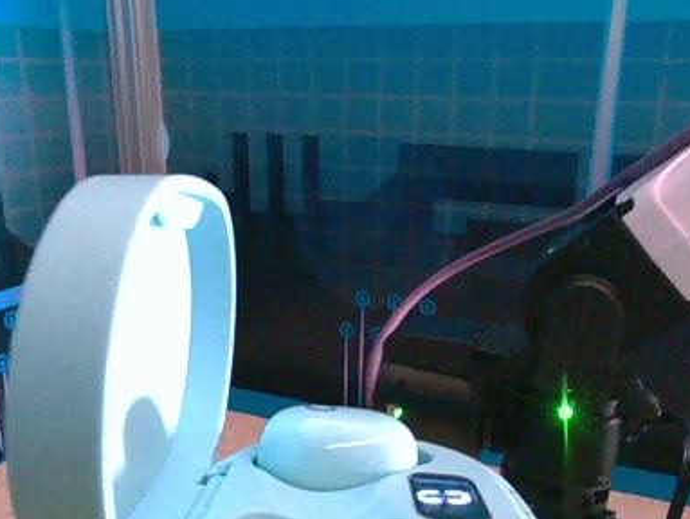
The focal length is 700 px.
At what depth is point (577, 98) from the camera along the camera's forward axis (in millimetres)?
629

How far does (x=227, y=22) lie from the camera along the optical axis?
75.2 centimetres

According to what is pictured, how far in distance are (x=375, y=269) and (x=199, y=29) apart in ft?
1.04

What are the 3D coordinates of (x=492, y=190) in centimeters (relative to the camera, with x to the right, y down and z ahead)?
(14.1, -6.5, 67.5)

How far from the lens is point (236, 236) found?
0.81 m

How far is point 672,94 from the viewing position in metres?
0.60

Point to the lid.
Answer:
(118, 373)

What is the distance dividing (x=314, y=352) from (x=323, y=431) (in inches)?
28.21

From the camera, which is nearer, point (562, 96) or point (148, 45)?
point (562, 96)

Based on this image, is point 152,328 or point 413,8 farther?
point 413,8

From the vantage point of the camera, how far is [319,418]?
8.8cm

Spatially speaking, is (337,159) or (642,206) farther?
(337,159)

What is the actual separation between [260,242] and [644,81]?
419 millimetres

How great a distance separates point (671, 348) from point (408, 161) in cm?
30.4

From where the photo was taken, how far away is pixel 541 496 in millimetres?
338

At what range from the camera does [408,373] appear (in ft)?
1.18

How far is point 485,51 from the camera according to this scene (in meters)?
0.65

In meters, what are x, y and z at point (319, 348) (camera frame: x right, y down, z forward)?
(-0.029, 0.102, 0.793)
